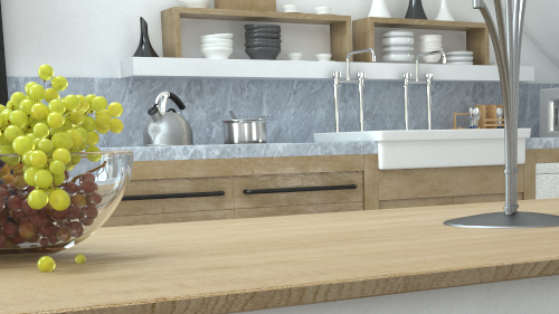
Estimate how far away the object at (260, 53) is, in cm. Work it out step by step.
Edges: (245, 52), (280, 50)
Physical size ~ 20.1 cm
Size in the image = sqrt((280 - 245)**2 + (52 - 50)**2) = 35 px
Focal length ~ 990 px
Depth = focal length * physical size / size in the image = 990 * 20.1 / 35 = 568.5 cm
